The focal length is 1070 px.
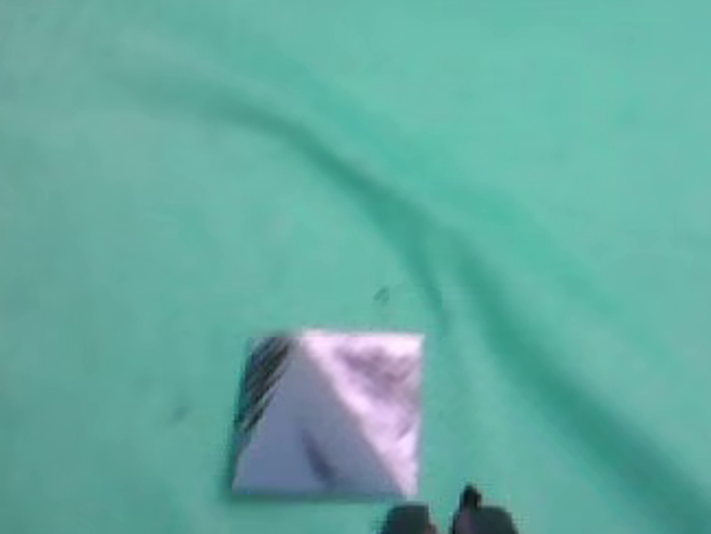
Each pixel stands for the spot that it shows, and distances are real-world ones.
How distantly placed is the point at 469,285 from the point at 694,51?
0.151 m

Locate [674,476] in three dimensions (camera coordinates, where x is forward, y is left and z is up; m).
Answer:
(0.356, -0.108, -0.071)

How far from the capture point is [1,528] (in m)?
0.360

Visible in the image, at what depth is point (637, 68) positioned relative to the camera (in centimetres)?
44.6

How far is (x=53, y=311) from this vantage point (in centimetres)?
40.1

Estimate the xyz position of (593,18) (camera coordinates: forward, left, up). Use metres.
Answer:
(0.463, -0.104, 0.109)

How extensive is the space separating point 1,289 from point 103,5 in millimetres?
148

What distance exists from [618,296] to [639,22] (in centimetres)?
13.8

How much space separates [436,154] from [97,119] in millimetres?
140

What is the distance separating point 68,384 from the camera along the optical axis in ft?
1.265

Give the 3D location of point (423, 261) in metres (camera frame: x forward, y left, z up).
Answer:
(0.405, -0.026, 0.002)

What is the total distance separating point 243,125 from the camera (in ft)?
1.456

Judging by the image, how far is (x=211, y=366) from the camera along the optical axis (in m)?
0.386

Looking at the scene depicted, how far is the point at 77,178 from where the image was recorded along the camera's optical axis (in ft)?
1.424

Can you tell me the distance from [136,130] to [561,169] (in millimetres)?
172

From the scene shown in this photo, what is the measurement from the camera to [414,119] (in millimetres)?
442

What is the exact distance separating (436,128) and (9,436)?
198 mm

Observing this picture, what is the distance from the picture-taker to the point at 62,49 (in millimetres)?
474
